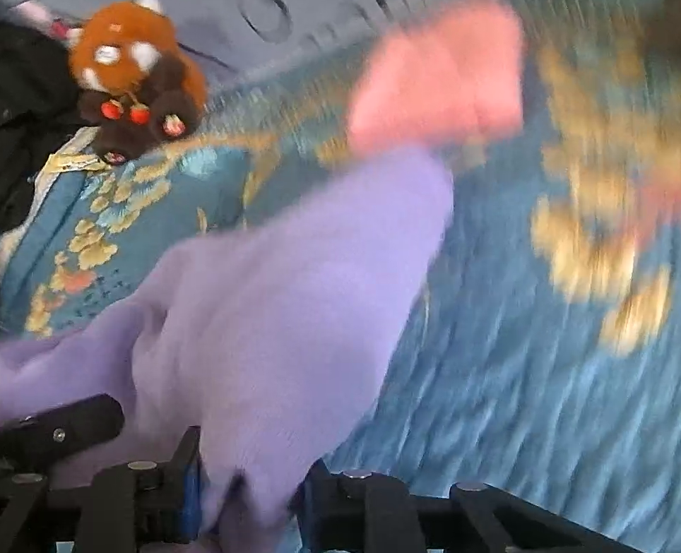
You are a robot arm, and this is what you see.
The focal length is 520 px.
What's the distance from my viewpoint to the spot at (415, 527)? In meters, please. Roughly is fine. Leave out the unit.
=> 0.07
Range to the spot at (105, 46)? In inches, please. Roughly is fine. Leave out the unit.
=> 24
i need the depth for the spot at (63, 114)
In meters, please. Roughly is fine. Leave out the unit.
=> 0.81
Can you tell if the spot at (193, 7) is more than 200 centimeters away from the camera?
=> no
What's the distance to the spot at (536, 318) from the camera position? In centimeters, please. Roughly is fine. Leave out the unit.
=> 26
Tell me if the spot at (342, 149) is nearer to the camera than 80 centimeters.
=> yes
